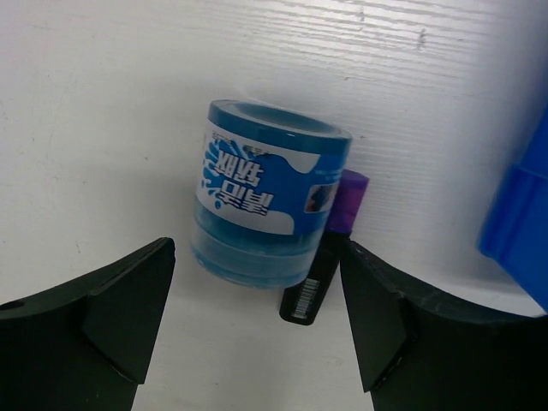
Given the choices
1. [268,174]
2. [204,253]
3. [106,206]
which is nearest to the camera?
[268,174]

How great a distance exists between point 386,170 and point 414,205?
27mm

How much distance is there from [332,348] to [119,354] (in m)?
0.176

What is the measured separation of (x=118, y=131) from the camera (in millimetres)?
191

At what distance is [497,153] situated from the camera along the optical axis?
177 millimetres

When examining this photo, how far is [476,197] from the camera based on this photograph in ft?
0.616

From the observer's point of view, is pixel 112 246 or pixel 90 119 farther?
pixel 112 246

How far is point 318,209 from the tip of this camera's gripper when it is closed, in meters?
0.033

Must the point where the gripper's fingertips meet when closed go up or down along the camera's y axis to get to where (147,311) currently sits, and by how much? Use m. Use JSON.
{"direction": "down", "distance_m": 0.020}

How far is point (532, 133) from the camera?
6.77 inches

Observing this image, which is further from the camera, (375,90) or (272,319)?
(272,319)

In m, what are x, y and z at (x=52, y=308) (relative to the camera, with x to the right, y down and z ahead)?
(-0.047, 0.022, 0.073)

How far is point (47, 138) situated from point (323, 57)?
6.46 inches

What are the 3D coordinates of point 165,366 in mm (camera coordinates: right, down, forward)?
(-80, 123, 261)

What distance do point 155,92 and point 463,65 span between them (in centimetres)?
15.8

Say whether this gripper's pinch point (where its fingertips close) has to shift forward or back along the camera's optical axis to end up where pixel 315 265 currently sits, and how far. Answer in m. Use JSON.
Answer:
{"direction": "forward", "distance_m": 0.048}

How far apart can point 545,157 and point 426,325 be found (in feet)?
0.467

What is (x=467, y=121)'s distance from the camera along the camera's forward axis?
17.3 cm

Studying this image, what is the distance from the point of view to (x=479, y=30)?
6.14 inches

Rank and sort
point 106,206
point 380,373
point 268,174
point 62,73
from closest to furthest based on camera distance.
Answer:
point 380,373 < point 268,174 < point 62,73 < point 106,206

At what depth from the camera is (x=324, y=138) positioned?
0.126 metres

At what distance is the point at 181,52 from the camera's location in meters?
0.172

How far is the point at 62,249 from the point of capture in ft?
0.743

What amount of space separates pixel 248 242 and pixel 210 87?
89mm

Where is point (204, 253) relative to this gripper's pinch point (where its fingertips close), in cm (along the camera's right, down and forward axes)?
(-2.3, 0.3, 0.2)

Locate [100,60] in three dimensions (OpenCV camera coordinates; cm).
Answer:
(-8.9, -7.9, 17.7)
